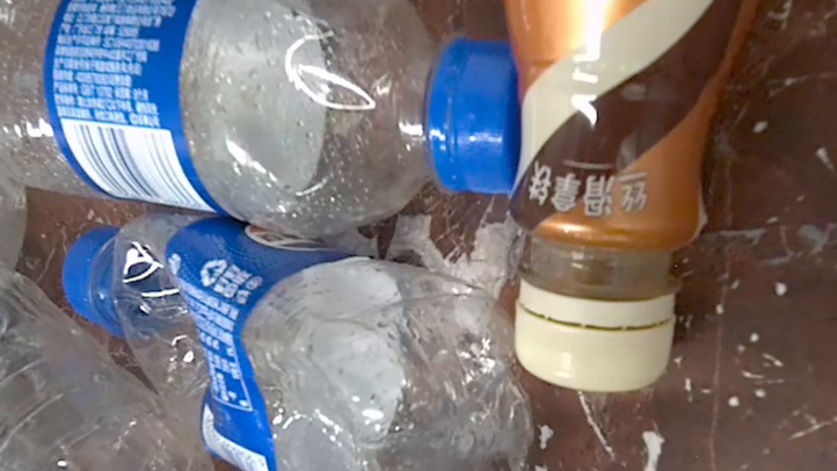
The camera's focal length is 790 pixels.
Which direction, right or left, would the white cap @ (592, 347) need to go to end up on the other side of the blue-labelled bottle @ (261, 91) as seen by the camera?
Left.
Does a rightward nudge carry the white cap @ (592, 347) away from the centre or toward the centre of the image?
Away from the centre.
With y measured upward from the image's bottom edge, is the y of the blue-labelled bottle @ (261, 91) less than the y of the white cap @ (592, 347)?
No.
Taking x to grow rightward, would the offset dx = x_centre - x_object for the blue-labelled bottle @ (261, 91) be positive or negative?
Positive.
